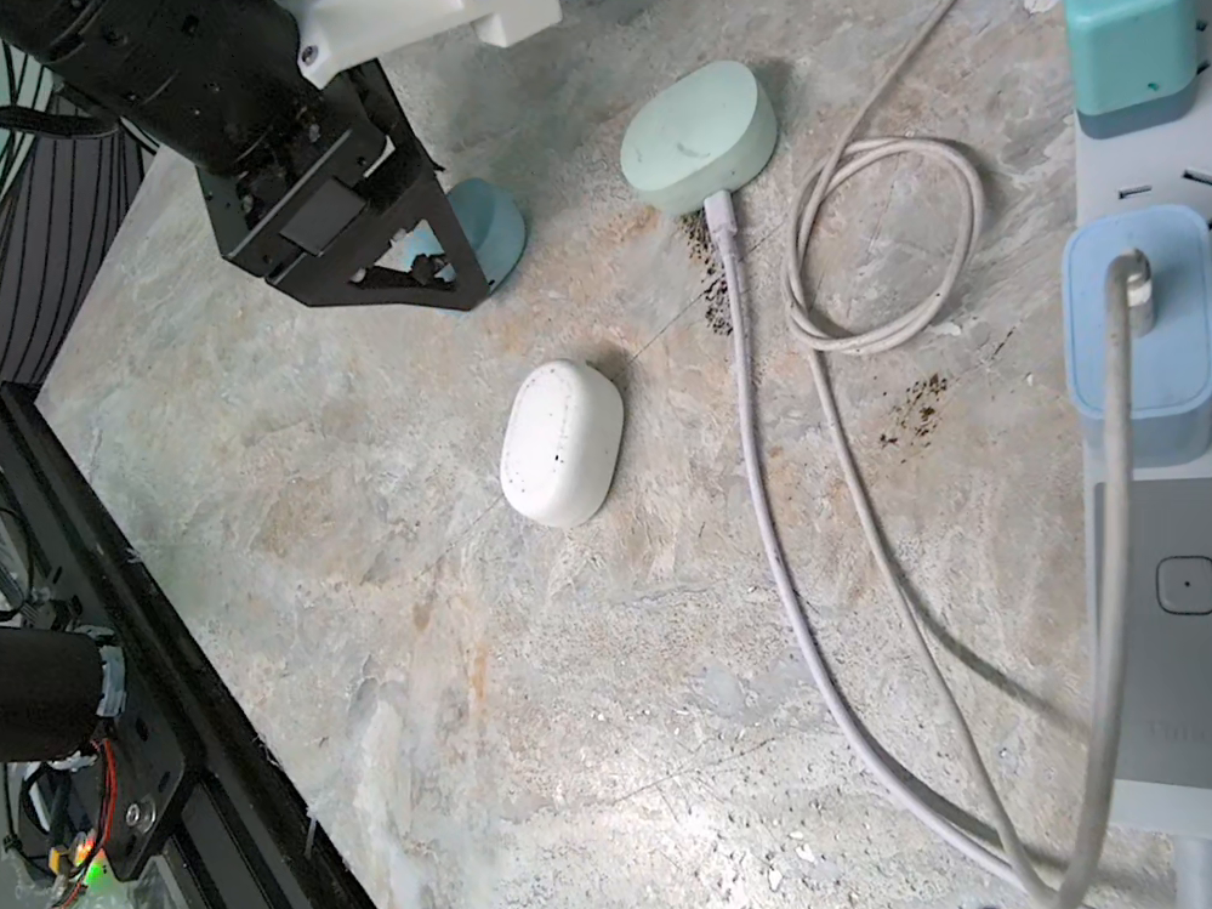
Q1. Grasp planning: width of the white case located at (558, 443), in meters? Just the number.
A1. 0.044

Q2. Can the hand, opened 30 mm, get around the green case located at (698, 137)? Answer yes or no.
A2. No

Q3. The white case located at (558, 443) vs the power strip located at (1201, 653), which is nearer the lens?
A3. power strip

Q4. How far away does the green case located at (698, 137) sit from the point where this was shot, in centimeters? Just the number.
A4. 29.8

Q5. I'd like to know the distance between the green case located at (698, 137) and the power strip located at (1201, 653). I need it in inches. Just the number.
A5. 8.7

